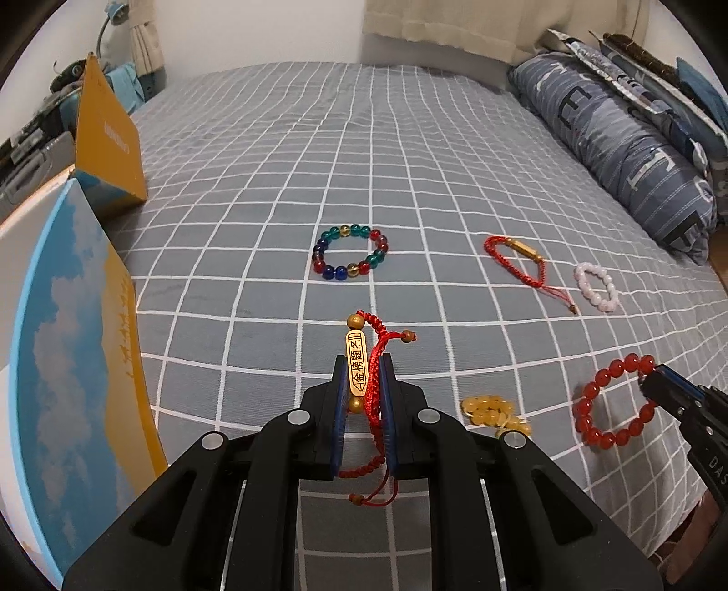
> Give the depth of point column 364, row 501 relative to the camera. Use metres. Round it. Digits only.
0.12
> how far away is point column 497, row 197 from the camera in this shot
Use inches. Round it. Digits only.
13
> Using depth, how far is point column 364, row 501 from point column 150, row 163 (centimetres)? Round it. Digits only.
59
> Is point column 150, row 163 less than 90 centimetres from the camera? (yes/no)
Yes
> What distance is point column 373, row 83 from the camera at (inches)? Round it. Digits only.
26
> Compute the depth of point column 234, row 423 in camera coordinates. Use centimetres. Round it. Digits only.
14
